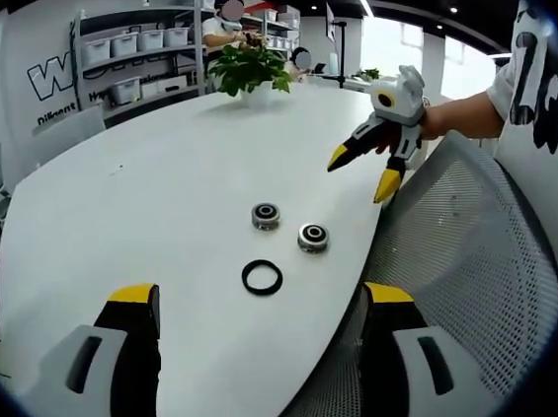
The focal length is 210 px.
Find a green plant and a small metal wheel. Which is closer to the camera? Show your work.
Green plant: pixel (243, 67), depth ≈ 76.1 cm
Small metal wheel: pixel (313, 240), depth ≈ 26.1 cm
Comparison: 26.1 < 76.1
Answer: small metal wheel
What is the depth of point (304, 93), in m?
1.261
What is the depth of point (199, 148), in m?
0.538
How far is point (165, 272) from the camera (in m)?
0.234
